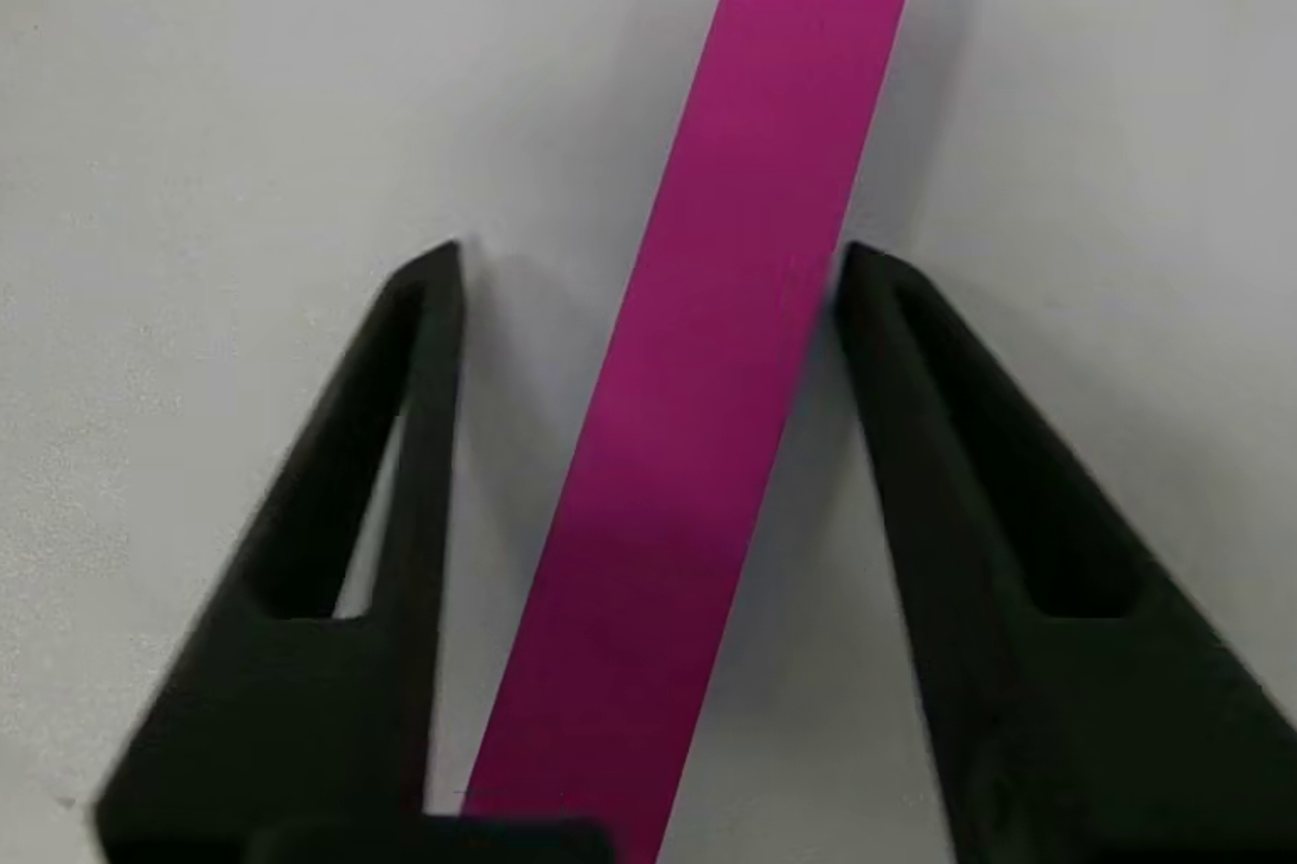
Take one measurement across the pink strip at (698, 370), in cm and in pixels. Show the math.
Physical size ≈ 1.9 cm
Edges: (610, 345), (791, 398)
Apparent size = √((791 - 610)² + (398 - 345)²) = 189 px
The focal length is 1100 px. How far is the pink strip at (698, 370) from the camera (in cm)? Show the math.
Depth = focal length × physical size / apparent size = 1100 × 1.9 / 189 = 11.1 cm
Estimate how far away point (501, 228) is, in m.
0.13
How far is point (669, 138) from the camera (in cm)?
12.9
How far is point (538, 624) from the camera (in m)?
0.11
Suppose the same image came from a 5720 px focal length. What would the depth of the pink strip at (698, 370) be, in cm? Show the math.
Depth = focal length × physical size / apparent size = 5720 × 1.9 / 189 = 57.5 cm
